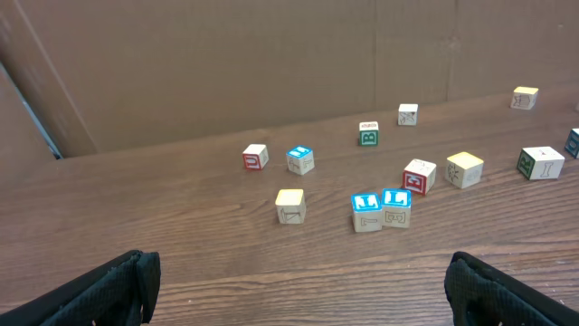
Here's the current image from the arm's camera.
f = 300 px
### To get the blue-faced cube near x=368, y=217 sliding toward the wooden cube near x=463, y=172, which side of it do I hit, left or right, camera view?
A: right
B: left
B

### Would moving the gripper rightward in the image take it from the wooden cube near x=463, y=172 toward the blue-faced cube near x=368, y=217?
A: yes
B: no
B

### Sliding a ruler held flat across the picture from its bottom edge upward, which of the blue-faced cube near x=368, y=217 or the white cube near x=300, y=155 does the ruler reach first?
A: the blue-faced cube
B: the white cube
A

